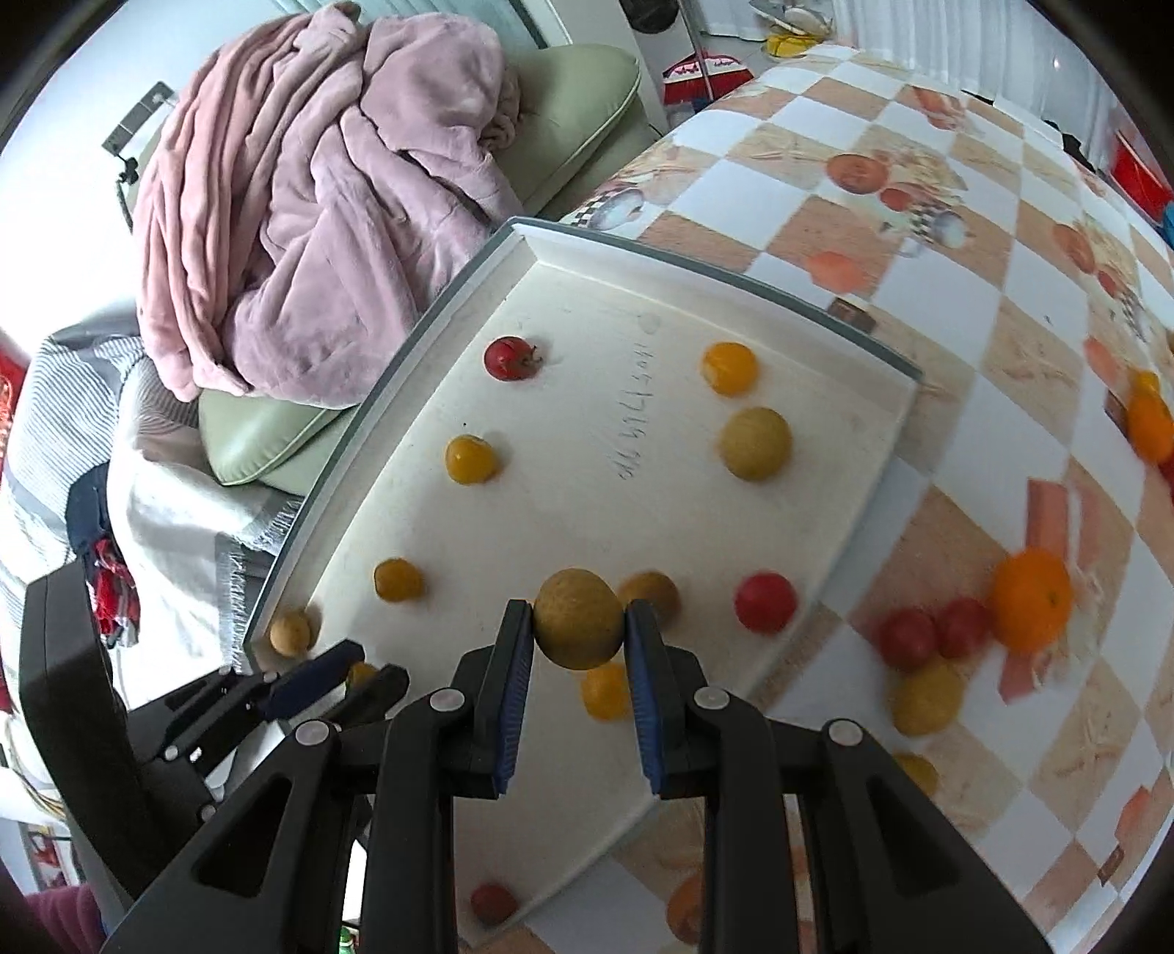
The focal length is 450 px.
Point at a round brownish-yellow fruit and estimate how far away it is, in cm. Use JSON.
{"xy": [577, 607], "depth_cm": 10.9}
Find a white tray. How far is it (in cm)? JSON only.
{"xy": [613, 481], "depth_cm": 18.1}
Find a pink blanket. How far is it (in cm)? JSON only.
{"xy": [323, 180], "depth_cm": 36.2}
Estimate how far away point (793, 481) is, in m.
0.16
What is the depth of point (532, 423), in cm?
20.3
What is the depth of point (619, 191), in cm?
23.4
